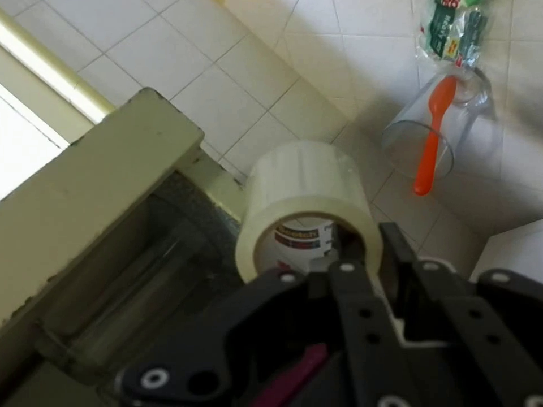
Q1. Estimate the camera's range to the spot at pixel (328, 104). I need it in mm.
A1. The spot at pixel (328, 104) lies at roughly 695 mm from the camera.

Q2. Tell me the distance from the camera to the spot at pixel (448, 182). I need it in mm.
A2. The camera's distance to the spot at pixel (448, 182) comes out to 658 mm.

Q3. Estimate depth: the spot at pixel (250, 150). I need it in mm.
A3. The range from the camera to the spot at pixel (250, 150) is 637 mm.

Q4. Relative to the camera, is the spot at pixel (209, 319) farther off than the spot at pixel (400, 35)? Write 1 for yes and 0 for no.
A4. 0

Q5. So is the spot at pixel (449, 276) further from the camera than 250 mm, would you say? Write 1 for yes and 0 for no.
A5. 0

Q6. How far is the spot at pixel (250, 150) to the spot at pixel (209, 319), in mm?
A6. The straight-line distance between the spot at pixel (250, 150) and the spot at pixel (209, 319) is 546 mm.

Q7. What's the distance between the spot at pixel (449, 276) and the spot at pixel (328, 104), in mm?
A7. Between the spot at pixel (449, 276) and the spot at pixel (328, 104), the distance is 605 mm.

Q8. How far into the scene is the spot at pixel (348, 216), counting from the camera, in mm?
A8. Looking through the camera, the spot at pixel (348, 216) is about 147 mm away.

